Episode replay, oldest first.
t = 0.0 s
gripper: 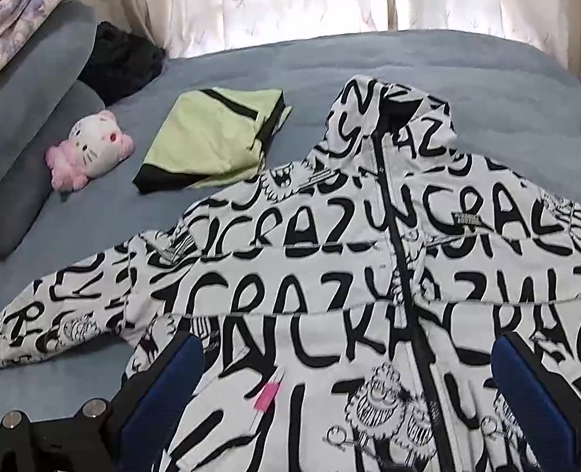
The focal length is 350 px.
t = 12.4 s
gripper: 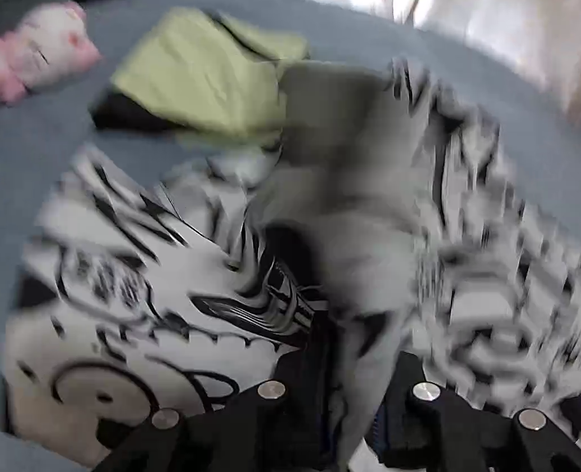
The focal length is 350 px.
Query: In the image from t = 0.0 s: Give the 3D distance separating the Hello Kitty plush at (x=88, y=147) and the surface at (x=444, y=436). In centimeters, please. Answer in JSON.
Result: {"answer_cm": 82.7}
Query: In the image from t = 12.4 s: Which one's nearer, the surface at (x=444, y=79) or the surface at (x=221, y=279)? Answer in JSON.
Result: {"answer": "surface at (x=221, y=279)"}
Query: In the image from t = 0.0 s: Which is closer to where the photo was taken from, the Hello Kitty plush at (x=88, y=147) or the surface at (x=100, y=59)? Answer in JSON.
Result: {"answer": "Hello Kitty plush at (x=88, y=147)"}
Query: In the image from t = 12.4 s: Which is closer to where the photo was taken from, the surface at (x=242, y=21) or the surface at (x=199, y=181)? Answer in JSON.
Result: {"answer": "surface at (x=199, y=181)"}
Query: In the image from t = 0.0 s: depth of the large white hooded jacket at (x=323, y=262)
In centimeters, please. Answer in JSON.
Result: {"answer_cm": 43.2}
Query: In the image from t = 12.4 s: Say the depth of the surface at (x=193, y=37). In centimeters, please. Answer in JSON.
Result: {"answer_cm": 45.4}
